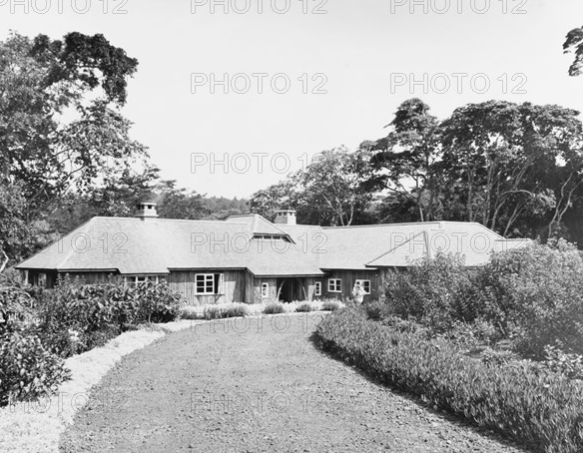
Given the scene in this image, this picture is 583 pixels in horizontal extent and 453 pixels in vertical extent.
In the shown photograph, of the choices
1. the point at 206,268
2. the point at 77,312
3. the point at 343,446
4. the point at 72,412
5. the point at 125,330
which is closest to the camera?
the point at 343,446

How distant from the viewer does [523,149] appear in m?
44.9

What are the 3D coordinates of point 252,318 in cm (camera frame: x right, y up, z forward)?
(-209, -490, 2906)

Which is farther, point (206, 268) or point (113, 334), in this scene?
point (206, 268)

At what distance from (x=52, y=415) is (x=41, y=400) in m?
1.14

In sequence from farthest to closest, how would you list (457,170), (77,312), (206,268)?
(457,170), (206,268), (77,312)

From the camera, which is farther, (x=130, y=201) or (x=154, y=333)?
(x=130, y=201)

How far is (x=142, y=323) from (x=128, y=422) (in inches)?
535

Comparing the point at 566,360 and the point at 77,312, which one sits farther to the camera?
the point at 77,312

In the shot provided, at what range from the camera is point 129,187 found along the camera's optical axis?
1665 inches

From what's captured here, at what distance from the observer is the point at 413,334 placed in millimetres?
18039

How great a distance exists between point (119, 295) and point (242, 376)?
1023 centimetres

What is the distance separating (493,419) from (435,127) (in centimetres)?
4173

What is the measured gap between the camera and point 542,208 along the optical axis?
46.1m

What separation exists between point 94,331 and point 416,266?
42.5ft

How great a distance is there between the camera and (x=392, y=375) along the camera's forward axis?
1377cm

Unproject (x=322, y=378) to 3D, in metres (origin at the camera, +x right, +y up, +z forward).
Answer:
(0.85, -4.11, 14.80)

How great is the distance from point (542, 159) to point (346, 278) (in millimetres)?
20590

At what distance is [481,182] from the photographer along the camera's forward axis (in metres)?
49.8

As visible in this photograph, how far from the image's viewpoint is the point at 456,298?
20876 mm

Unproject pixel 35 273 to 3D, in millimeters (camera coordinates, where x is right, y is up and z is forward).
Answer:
(-14406, -2669, 30731)

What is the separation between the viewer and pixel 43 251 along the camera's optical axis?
31.3 m

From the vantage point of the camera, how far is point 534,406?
9.84m
